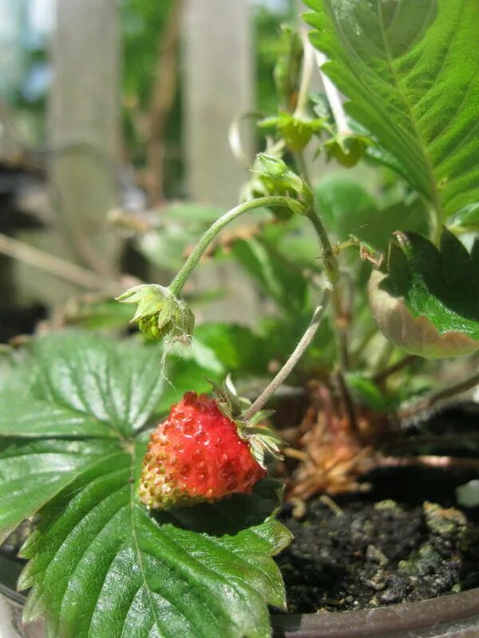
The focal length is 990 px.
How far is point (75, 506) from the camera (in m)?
0.175
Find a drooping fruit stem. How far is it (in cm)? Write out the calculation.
Position in the image: (219, 227)
Endpoints: (168, 286), (282, 195)
Span in pixels = sqrt((282 - 168)^2 + (286 - 195)^2) = 146 px
Actual span: about 2.3 cm
Depth = focal length * actual span / span in pixels = 990 * 2.3 / 146 = 15.6 cm
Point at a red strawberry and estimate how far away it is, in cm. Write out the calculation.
Position in the image: (196, 456)
Endpoints: (139, 490), (257, 429)
Span in pixels = sqrt((257 - 139)^2 + (490 - 429)^2) = 133 px
Actual span: about 2.2 cm
Depth = focal length * actual span / span in pixels = 990 * 2.2 / 133 = 16.4 cm
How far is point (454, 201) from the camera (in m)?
0.191
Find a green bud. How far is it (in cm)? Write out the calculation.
Position in the image: (160, 313)
Endpoints: (127, 290), (191, 333)
Span in pixels = sqrt((191 - 127)^2 + (333 - 290)^2) = 77 px
Actual span: about 1.2 cm
Depth = focal length * actual span / span in pixels = 990 * 1.2 / 77 = 15.4 cm
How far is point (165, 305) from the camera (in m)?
0.160
